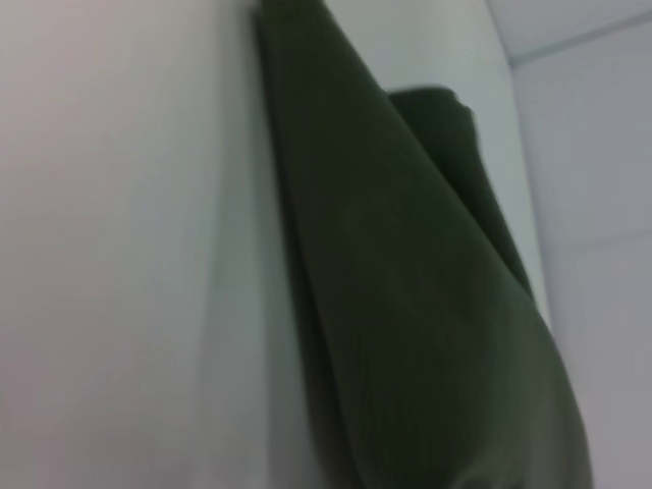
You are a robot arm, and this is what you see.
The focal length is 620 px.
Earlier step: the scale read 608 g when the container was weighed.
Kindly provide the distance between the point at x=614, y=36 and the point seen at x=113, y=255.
Roughly 105 cm.
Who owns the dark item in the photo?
The photo can't tell me who owns it.
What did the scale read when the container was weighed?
608 g
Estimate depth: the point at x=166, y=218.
Roughly 17 cm.
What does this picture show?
It is a blurry close-up of a dark green, smooth-looking object, possibly cloth, against plain white and pale grey surfaces.
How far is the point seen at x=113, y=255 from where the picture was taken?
Roughly 15 cm.
